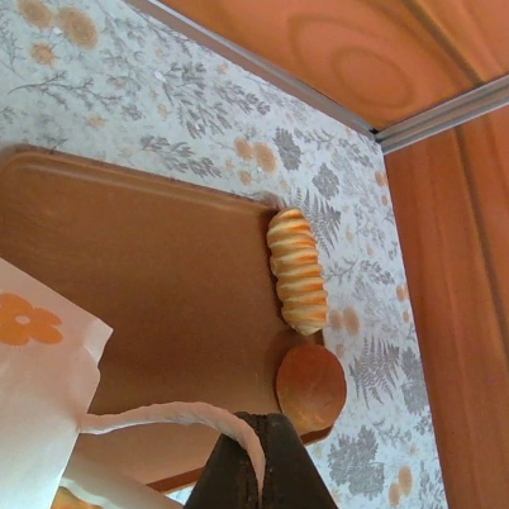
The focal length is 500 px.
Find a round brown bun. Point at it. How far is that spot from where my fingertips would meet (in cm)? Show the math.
Where the fingertips would meet: at (256, 436), depth ≈ 9.6 cm
Round brown bun: at (310, 380), depth ≈ 51.2 cm
Forward = object depth − fingertip depth = 51.2 − 9.6 = 41.6 cm
Right of the fingertips ≈ 6.4 cm
Down from the fingertips ≈ 8.5 cm
Straight-line distance = √(forward² + right² + down²) = √(41.6² + 6.4² + 8.5²) = 42.9 cm
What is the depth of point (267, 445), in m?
0.076
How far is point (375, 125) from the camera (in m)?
0.931
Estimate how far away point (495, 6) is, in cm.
64.9
